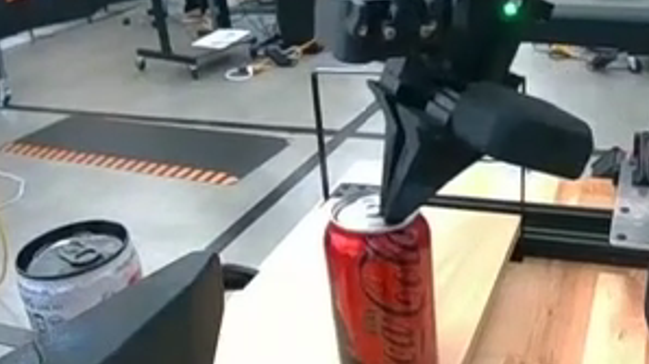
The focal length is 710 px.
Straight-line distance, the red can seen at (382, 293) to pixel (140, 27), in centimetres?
Estimated: 532.1 centimetres.

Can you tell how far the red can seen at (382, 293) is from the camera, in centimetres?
42.1 centimetres.

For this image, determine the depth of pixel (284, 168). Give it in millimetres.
3034 millimetres.

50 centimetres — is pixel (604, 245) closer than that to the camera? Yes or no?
No.

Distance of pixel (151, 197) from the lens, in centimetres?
Pixel (151, 197) sits about 293.0 centimetres away.

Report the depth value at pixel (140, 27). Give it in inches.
Close to 212.5 inches.

